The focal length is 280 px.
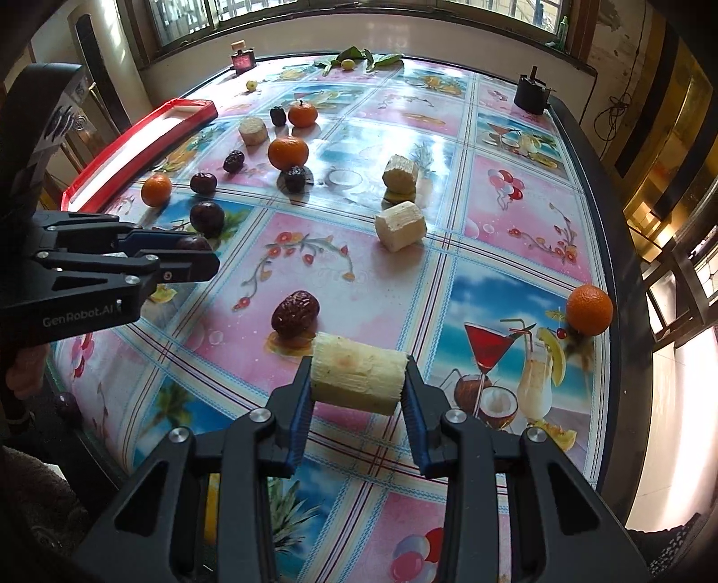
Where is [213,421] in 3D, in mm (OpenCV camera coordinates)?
(-78, 69, 125)

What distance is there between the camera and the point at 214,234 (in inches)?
7.86

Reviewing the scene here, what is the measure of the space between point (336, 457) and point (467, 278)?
13.2 centimetres

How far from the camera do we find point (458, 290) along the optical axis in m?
0.166

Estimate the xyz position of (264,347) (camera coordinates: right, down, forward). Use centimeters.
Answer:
(-5.3, 3.0, 15.1)

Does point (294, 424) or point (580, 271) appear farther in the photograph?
point (580, 271)

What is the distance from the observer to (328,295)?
16.9 centimetres

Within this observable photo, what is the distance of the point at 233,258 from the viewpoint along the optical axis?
0.613ft

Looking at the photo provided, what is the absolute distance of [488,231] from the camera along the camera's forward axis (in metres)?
0.188

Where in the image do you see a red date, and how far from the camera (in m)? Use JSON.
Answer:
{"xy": [295, 313], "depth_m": 0.145}

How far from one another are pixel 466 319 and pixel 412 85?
387 millimetres

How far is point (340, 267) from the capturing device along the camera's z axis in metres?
0.178

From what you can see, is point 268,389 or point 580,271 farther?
point 580,271

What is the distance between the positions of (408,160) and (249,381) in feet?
0.627

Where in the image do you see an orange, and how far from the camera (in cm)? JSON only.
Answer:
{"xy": [588, 310], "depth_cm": 13.0}

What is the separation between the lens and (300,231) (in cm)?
19.5

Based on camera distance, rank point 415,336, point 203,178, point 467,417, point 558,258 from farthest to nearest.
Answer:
point 203,178 → point 558,258 → point 415,336 → point 467,417

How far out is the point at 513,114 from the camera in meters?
0.301

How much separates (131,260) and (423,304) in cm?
16.0
